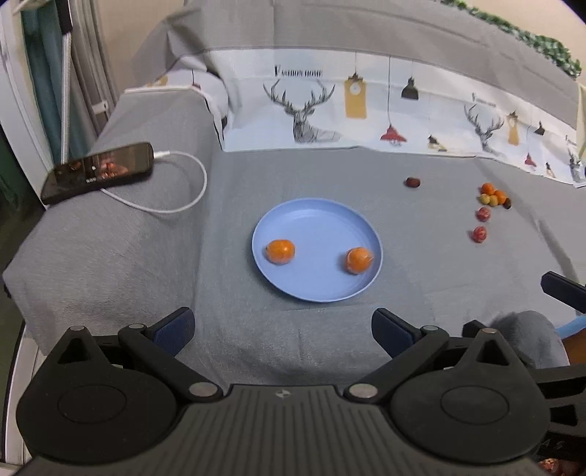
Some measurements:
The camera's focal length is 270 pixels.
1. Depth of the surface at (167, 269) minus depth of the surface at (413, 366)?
approximately 22.6 centimeters
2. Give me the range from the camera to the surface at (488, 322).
approximately 33.7 centimeters
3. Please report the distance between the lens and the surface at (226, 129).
approximately 62.2 centimeters
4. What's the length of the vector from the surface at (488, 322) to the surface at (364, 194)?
approximately 33.8 centimeters
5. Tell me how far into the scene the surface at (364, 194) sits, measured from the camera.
approximately 52.3 centimeters
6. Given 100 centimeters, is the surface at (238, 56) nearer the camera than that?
yes
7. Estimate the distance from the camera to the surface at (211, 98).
approximately 50.4 centimeters
